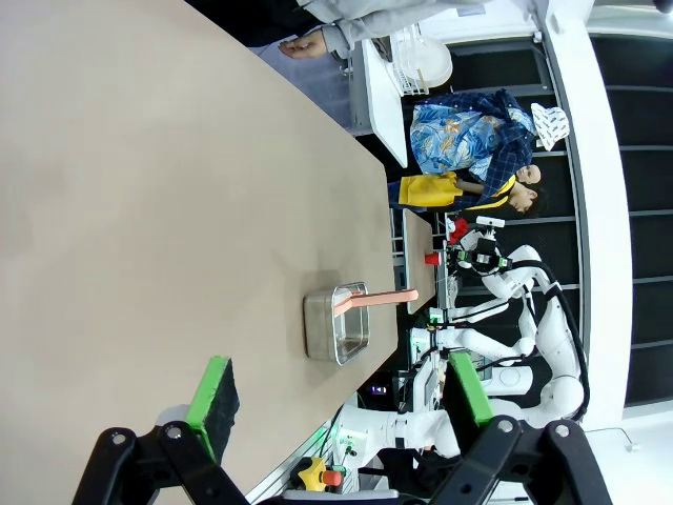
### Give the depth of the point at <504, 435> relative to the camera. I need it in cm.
9.0 centimeters.

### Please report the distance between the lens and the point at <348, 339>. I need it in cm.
72.7 centimeters.

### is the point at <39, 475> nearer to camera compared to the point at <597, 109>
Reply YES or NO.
YES.

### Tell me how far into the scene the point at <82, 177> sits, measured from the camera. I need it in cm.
24.9 centimeters.

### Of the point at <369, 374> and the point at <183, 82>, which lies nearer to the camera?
The point at <183, 82>.

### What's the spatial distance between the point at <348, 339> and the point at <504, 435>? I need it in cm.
64.7 centimeters.

